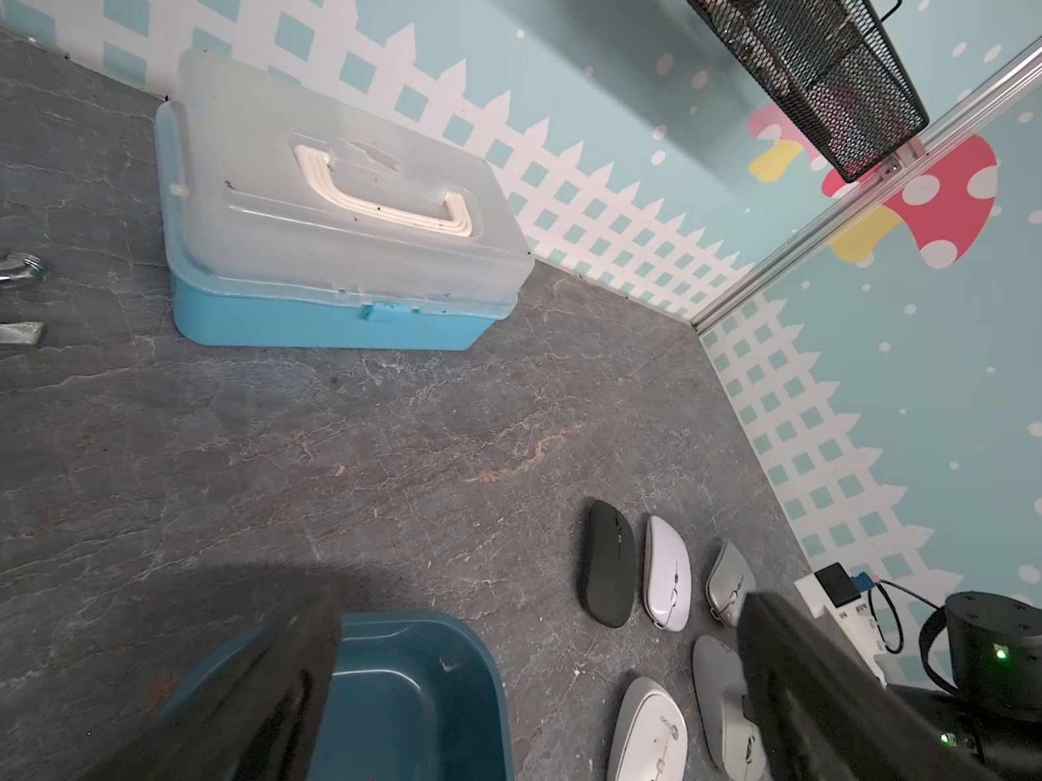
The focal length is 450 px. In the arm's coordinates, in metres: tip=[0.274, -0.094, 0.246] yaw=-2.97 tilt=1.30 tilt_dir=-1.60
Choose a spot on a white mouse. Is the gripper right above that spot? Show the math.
White mouse: pixel (668, 577)
Where the gripper would land: (277, 745)
Error right in the picture ≈ 0.317 m
Error up in the picture ≈ 0.139 m
Picture right, in the arm's axes = (cos(yaw), sin(yaw)) = (cos(-2.97), sin(-2.97)) = (-0.985, -0.171)
Picture up, in the arm's axes = (-sin(yaw), cos(yaw)) = (0.171, -0.985)
Move = error right * picture right + error up * picture up = 0.317 * (-0.985, -0.171) + 0.139 * (0.171, -0.985) = (-0.288, -0.191) m
New position = tip + move = (0.274, -0.094) + (-0.288, -0.191) = (-0.014, -0.285) m
Length of the move = sqrt((-0.288)^2 + (-0.191)^2) = 0.346 m
Lined up (within 0.02 m)? 0.346 >= 0.02, so no
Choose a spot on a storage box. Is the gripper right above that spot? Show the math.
Storage box: pixel (345, 235)
Where the gripper would land: (277, 745)
Error right in the picture ≈ -0.070 m (measured parallel to the ground, though from here the point appears right of the landing spot)
Error up in the picture ≈ 0.229 m
Picture right, in the arm's axes = (cos(yaw), sin(yaw)) = (cos(-2.97), sin(-2.97)) = (-0.985, -0.171)
Picture up, in the arm's axes = (-sin(yaw), cos(yaw)) = (0.171, -0.985)
Move = error right * picture right + error up * picture up = -0.070 * (-0.985, -0.171) + 0.229 * (0.171, -0.985) = (0.108, -0.214) m
New position = tip + move = (0.274, -0.094) + (0.108, -0.214) = (0.382, -0.308) m
Length of the move = sqrt(0.108^2 + (-0.214)^2) = 0.240 m
Lined up (within 0.02 m)? 0.240 >= 0.02, so no
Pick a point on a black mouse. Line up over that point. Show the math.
Black mouse: pixel (611, 561)
Where the gripper would land: (277, 745)
Error right in the picture ≈ 0.239 m
Error up in the picture ≈ 0.137 m
Picture right, in the arm's axes = (cos(yaw), sin(yaw)) = (cos(-2.97), sin(-2.97)) = (-0.985, -0.171)
Picture up, in the arm's axes = (-sin(yaw), cos(yaw)) = (0.171, -0.985)
Move = error right * picture right + error up * picture up = 0.239 * (-0.985, -0.171) + 0.137 * (0.171, -0.985) = (-0.212, -0.176) m
New position = tip + move = (0.274, -0.094) + (-0.212, -0.176) = (0.062, -0.270) m
Length of the move = sqrt((-0.212)^2 + (-0.176)^2) = 0.276 m
Already lined up (within 0.02 m)? 0.276 >= 0.02, so no
